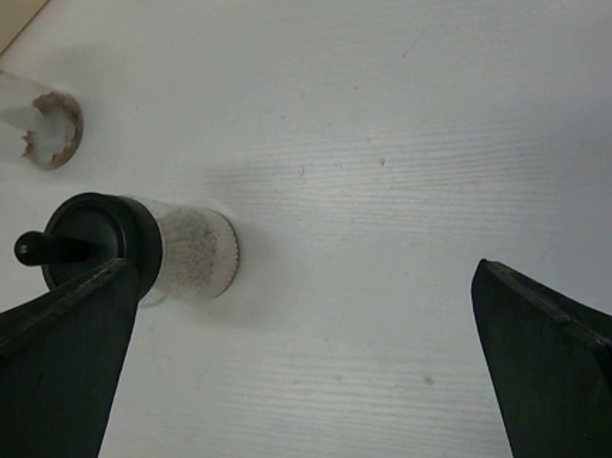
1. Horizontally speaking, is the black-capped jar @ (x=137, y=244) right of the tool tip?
Nope
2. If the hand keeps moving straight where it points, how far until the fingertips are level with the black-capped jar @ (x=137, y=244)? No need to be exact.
0.08 metres
